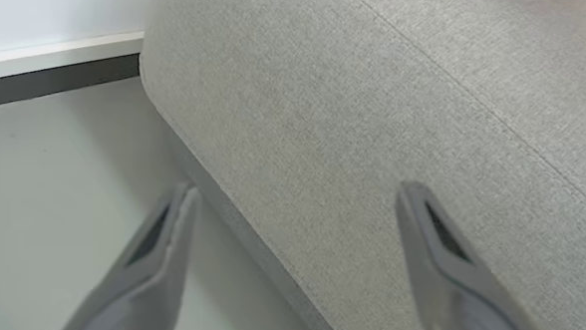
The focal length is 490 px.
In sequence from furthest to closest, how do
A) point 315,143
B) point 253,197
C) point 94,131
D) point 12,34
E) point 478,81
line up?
1. point 94,131
2. point 12,34
3. point 253,197
4. point 315,143
5. point 478,81

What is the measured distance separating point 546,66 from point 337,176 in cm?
15.8

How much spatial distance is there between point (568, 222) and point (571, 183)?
0.023m

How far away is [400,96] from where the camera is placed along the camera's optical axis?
1.055 feet

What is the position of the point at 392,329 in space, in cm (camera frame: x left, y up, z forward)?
(-7.3, -12.2, 36.6)

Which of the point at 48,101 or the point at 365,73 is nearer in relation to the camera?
the point at 365,73

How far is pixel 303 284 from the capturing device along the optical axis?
0.430 m

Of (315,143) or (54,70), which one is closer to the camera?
(315,143)

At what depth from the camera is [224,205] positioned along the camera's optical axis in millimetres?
502

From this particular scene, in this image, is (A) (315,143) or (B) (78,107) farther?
(B) (78,107)

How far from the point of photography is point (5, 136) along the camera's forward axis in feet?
1.815

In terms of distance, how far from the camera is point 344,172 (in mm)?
351

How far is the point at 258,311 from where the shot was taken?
1.723 ft

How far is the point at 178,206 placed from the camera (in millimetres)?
95

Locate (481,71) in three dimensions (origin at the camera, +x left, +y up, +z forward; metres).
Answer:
(-0.121, 0.061, 0.315)

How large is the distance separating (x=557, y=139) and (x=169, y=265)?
0.918 ft

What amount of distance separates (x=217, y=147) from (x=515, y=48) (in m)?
0.260

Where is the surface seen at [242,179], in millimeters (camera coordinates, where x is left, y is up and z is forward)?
(46, -13, 439)

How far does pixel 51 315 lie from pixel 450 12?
0.428 metres

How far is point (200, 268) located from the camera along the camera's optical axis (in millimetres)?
533

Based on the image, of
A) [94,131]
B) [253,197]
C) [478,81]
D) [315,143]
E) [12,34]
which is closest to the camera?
[478,81]

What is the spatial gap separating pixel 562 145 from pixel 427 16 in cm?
12.1

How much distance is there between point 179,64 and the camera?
1.490 feet
